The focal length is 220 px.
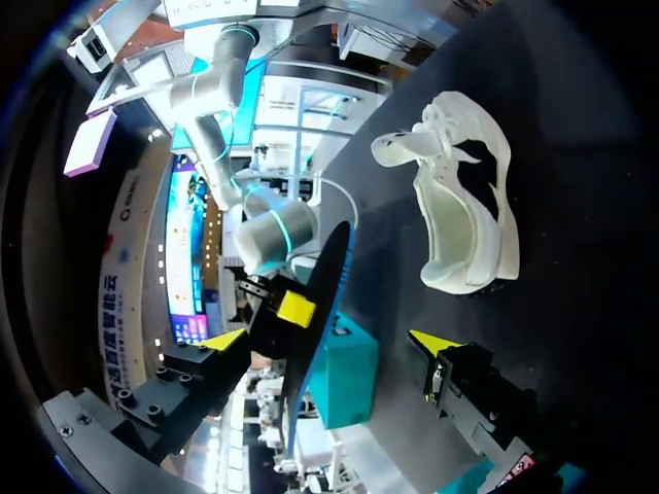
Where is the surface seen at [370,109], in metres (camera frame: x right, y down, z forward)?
(0.472, -1.585, 2.016)

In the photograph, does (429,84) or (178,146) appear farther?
(178,146)

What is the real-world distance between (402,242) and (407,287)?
9.7 centimetres

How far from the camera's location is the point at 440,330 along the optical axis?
1.050 feet

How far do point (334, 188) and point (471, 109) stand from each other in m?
0.740

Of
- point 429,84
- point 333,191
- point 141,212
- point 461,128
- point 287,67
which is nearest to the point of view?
point 461,128

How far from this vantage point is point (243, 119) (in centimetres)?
132.0

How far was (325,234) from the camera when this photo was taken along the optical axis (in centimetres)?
102.6

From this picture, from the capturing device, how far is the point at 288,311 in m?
0.191

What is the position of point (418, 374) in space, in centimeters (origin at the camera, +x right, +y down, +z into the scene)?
(4.2, 5.7, 8.4)

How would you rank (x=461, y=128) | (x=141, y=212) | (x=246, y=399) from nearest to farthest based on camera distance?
(x=461, y=128) < (x=141, y=212) < (x=246, y=399)

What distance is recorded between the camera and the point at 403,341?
422 mm

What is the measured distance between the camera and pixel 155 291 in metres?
4.725

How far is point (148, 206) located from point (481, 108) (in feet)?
20.149

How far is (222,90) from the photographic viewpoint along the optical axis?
1.077 feet

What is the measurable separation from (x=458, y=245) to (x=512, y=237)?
0.072 metres

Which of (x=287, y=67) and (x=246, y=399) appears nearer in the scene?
(x=287, y=67)

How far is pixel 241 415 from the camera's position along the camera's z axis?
474.3 cm

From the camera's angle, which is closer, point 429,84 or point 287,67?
point 429,84

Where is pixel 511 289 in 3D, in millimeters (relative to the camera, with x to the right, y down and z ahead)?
(228, 47, 197)

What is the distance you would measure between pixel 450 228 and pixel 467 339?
0.573ft

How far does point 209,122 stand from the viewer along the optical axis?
42.8 cm

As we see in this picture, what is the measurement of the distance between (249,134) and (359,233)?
4.133ft
